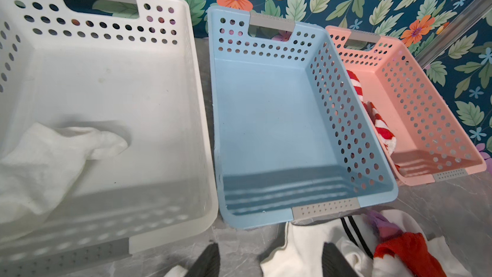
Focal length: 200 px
From the end effector fingertips to the blue basket located at x=300, y=156 it is 23.0 centimetres.
To bring the fingertips to the white basket located at x=113, y=78, the gripper must move 22.5 centimetres left, 3.5 centimetres up and 22.3 centimetres forward.
The along-axis distance from the fingertips to the pink basket located at x=436, y=153 works out to 26.8 centimetres.
The lateral shift required before the jaws line up with the pink basket located at x=436, y=153 is 31.4 centimetres right.
